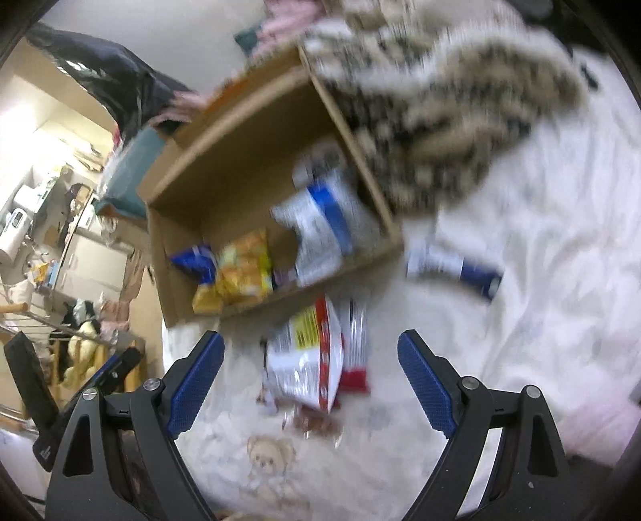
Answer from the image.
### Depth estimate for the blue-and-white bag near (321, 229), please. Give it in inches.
8.1 inches

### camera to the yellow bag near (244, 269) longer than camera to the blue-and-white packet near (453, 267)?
Yes

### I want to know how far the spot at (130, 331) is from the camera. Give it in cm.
172.0 centimeters

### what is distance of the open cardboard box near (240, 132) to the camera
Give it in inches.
9.3 inches

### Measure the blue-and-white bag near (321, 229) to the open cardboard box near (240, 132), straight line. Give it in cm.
14.6 centimeters

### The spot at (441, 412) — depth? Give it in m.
0.064 meters

